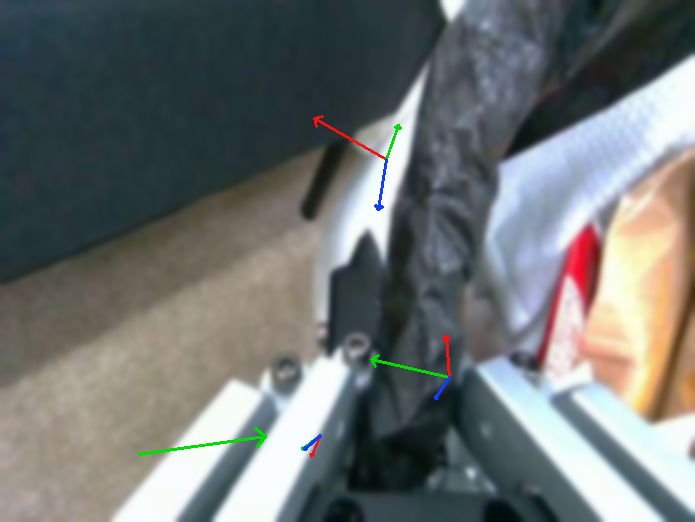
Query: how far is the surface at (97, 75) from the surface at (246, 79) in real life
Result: About 7.3 cm
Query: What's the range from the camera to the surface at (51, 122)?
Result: About 14.6 cm
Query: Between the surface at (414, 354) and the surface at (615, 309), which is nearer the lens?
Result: The surface at (414, 354)
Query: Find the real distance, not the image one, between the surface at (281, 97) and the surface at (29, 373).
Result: About 32.9 cm
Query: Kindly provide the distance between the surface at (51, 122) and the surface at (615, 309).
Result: About 23.4 cm
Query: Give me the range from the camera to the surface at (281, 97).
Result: About 22.7 cm
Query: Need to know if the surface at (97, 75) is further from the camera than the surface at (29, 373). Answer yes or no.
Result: No
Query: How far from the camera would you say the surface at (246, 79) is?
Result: About 19.7 cm
